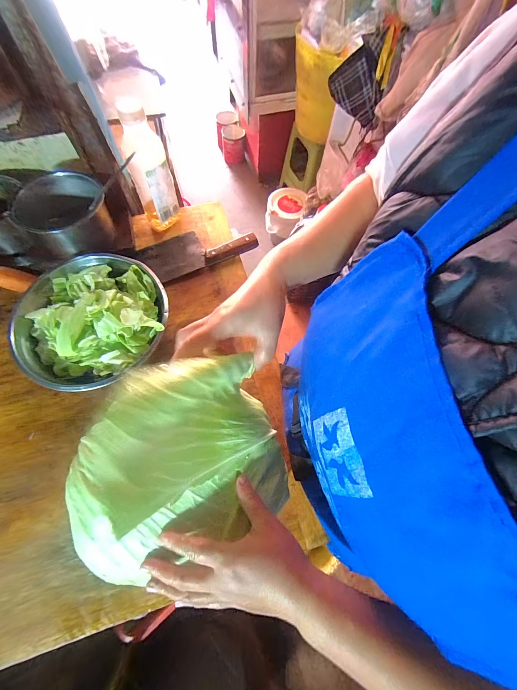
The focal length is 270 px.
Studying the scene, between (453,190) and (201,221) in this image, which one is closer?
(453,190)

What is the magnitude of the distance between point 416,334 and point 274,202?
1.509 metres

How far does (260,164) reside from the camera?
68.92 inches

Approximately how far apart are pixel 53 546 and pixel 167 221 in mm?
593

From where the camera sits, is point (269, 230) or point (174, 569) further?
point (269, 230)

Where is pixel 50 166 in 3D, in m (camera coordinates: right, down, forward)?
(-0.414, -0.351, 0.553)

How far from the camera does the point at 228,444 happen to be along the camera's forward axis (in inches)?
12.56

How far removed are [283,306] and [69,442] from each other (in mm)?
387

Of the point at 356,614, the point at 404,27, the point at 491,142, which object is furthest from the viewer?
the point at 404,27

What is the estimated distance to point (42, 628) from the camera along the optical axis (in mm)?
322

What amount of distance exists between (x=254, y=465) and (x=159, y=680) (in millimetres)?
854

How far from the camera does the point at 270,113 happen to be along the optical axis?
4.761 feet

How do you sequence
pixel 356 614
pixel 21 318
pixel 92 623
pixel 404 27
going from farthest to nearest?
pixel 404 27, pixel 21 318, pixel 92 623, pixel 356 614

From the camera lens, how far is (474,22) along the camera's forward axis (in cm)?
60.9

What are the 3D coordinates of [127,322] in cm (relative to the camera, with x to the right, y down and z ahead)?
(-20.8, -3.3, 43.0)

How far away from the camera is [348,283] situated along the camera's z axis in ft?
0.713

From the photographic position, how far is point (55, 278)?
0.467 meters

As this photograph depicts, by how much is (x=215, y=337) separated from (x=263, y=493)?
19.1 centimetres

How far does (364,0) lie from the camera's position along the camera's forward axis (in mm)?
996

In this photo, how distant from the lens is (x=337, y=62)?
107.2 centimetres

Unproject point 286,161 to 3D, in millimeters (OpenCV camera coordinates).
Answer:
(162, -1059, 1638)

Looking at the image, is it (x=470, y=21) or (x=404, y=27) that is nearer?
(x=470, y=21)

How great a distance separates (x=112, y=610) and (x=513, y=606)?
430 millimetres
